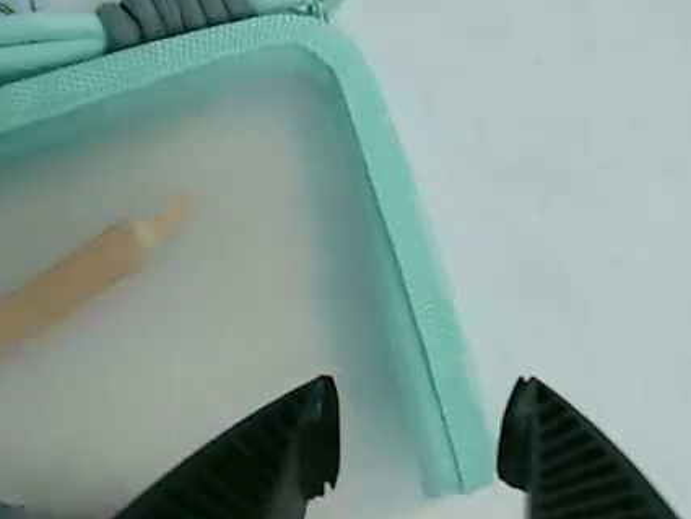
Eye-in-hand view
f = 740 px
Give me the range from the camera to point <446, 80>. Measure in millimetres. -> 198
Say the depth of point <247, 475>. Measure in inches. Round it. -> 4
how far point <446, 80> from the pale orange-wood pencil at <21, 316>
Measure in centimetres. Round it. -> 13
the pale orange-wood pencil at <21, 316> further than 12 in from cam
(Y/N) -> N.
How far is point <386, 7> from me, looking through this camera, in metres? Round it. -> 0.19
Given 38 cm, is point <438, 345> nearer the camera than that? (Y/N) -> Y.
